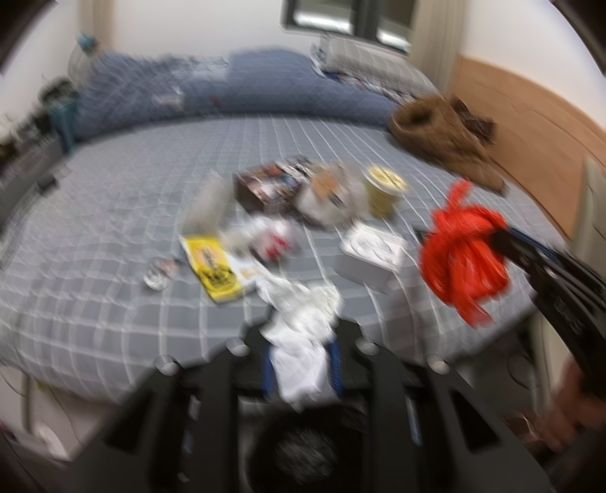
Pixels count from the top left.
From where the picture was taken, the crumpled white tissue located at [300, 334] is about 8.7cm away.
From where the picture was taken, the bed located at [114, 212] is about 32.9cm away.
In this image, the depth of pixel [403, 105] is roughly 66.7cm.
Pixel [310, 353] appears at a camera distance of 8.0cm.
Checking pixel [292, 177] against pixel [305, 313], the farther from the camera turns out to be pixel [292, 177].
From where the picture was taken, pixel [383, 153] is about 66.7cm away.
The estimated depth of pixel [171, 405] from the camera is 4.7cm.
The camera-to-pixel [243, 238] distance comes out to 27.2cm.
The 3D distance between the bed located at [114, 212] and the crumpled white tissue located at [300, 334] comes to 43.6cm.
